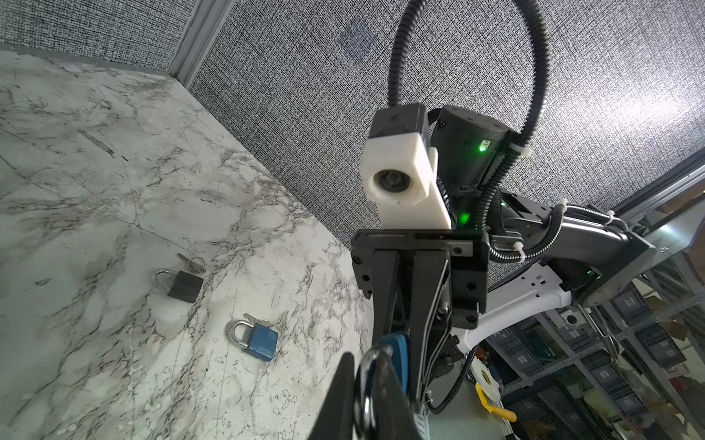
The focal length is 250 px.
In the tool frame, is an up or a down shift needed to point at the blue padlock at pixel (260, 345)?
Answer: Move the gripper down.
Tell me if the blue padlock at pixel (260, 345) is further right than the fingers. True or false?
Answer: false
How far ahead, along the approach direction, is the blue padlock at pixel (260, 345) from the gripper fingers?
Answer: 15.8 centimeters along the approach axis.
